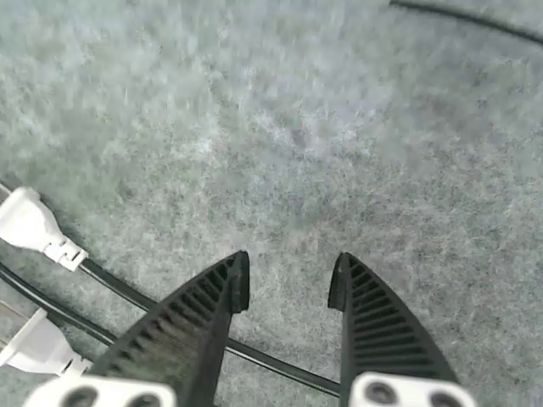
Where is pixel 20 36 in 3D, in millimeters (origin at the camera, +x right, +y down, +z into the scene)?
(-115, -75, 170)

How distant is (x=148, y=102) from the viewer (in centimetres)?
17.2

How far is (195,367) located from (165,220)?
0.329ft

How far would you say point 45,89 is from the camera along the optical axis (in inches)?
6.66

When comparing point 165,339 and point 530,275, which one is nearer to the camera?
point 165,339

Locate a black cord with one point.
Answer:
[110, 280]

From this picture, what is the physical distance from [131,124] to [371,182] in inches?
4.42

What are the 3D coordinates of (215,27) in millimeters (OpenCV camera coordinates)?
(-30, -81, 177)

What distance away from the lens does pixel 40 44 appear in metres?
0.170

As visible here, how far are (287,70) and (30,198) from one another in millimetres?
125

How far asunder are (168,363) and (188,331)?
0.037 ft

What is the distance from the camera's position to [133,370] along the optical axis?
0.076 m

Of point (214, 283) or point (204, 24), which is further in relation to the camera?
point (204, 24)

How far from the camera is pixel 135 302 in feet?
0.546

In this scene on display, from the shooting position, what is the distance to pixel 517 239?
0.183m

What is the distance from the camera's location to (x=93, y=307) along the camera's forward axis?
0.166 metres

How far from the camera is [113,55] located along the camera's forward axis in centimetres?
17.2

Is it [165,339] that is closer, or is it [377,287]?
[165,339]
